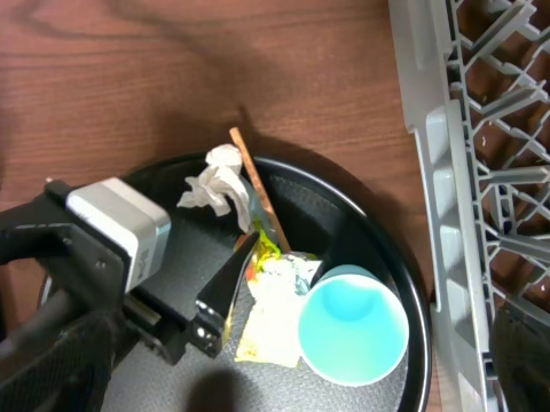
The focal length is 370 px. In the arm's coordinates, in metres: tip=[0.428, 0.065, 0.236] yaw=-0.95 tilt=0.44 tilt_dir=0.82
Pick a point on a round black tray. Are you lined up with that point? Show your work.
Round black tray: at (331, 230)
Where the gripper would land: (327, 244)
Offset right in the picture ≈ 0.004 m
Offset up in the picture ≈ 0.012 m
Picture right, in the arm's axes = (cos(yaw), sin(yaw)) = (cos(-0.95), sin(-0.95)) = (0.582, -0.813)
Picture up, in the arm's axes = (-sin(yaw), cos(yaw)) = (0.813, 0.582)
Move = offset right * picture right + offset up * picture up = 0.004 * (0.582, -0.813) + 0.012 * (0.813, 0.582) = (0.012, 0.004) m
Target = tip + move = (0.428, 0.065) + (0.012, 0.004) = (0.440, 0.069) m
Length of the move = sqrt(0.012^2 + 0.004^2) = 0.013 m
Lined up (within 0.02 m)? 0.013 < 0.02, so yes
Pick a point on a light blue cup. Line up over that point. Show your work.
Light blue cup: at (354, 325)
Where the gripper would land: (327, 244)
Offset right in the picture ≈ 0.024 m
Offset up in the picture ≈ -0.068 m
Picture right, in the arm's axes = (cos(yaw), sin(yaw)) = (cos(-0.95), sin(-0.95)) = (0.582, -0.813)
Picture up, in the arm's axes = (-sin(yaw), cos(yaw)) = (0.813, 0.582)
Move = offset right * picture right + offset up * picture up = 0.024 * (0.582, -0.813) + (-0.068) * (0.813, 0.582) = (-0.041, -0.059) m
Target = tip + move = (0.428, 0.065) + (-0.041, -0.059) = (0.387, 0.006) m
Length of the move = sqrt((-0.041)^2 + (-0.059)^2) = 0.072 m
Lined up already (within 0.02 m)? 0.072 >= 0.02, so no
